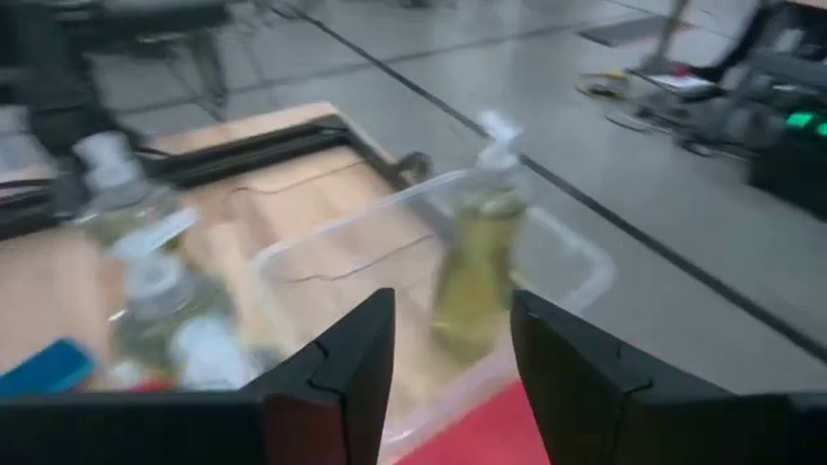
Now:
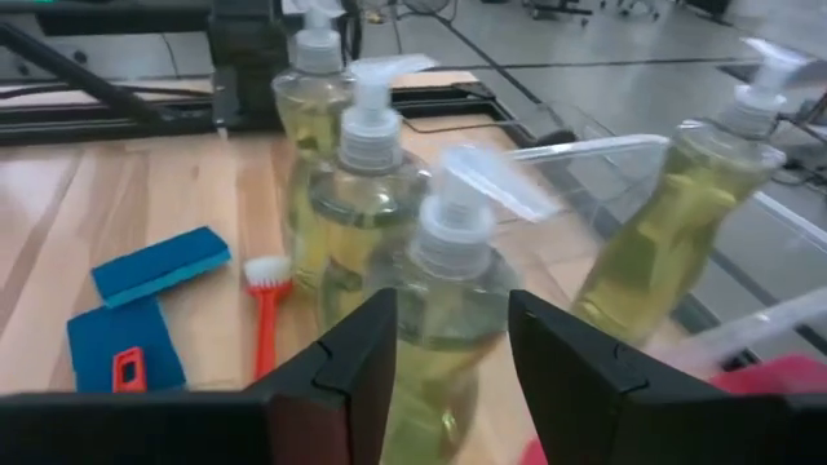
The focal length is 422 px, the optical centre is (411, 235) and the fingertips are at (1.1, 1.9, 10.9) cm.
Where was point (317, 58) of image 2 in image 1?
[116, 194]
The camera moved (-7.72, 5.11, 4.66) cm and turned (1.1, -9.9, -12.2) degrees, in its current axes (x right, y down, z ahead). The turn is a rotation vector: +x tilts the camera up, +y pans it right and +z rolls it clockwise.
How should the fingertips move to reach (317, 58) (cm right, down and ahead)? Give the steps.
In image 1: (116, 194)
Lens distortion: small
Corrected for the turn = (116, 194) rotated by (-1.1, 9.9, 12.2) degrees = (226, 157)
Disparity in y = 157 - 58 = 99 px
Pixels from centre = 157 - 235 = -78 px
Depth = (focal length * move down - pixels from centre * move ahead) / disparity = (422 * 5.11 - (-78) * 4.66) / 99 = (2156.42 - (-363.48)) / 99 = 2519.9 / 99 = 25.5 cm
Right of the camera ≈ -5.8 cm
Down from the camera ≈ -10.8 cm
From the fingertips = (right, down, depth) - fingertips = (-5.8, -10.8, 25.5) - (1.1, 1.9, 10.9) = (-6.9, -12.7, 14.6) cm
Would closing now pinch that exact spot? no
